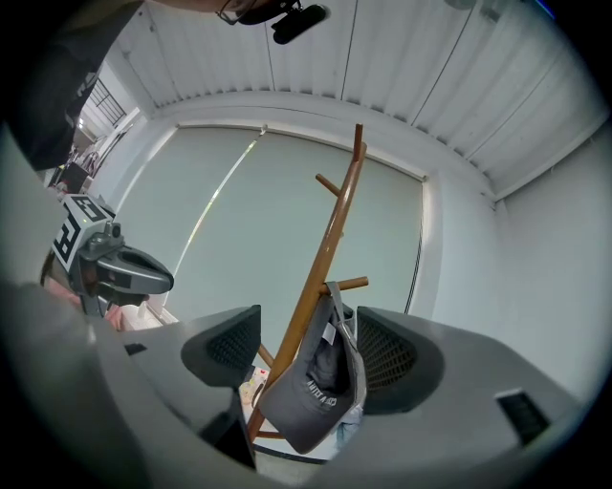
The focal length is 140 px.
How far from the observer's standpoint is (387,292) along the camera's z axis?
3.206 feet

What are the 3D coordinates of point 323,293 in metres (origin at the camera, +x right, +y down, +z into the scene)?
(0.031, 0.100, 0.254)

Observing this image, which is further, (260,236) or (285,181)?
(285,181)

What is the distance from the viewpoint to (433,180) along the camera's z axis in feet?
3.73

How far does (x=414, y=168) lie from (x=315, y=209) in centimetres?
121.4

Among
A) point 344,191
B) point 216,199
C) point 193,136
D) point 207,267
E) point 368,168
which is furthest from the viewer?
point 193,136

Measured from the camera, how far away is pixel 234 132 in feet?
4.85

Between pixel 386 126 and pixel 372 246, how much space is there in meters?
1.25

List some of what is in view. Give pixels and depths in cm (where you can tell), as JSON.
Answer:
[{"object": "cap", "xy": [316, 393]}, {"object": "coat stand", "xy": [330, 240], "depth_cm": 28.5}]

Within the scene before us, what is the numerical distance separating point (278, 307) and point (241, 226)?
681 millimetres

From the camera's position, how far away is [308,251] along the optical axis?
1058 mm

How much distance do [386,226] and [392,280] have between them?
1.459 ft

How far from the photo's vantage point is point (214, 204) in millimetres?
1163

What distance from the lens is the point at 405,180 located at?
129.9 cm

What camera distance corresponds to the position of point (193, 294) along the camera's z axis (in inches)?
36.92

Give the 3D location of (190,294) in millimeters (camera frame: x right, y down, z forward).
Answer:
(-928, 446, 937)

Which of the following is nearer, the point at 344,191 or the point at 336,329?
the point at 336,329

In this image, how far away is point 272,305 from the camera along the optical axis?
944 millimetres
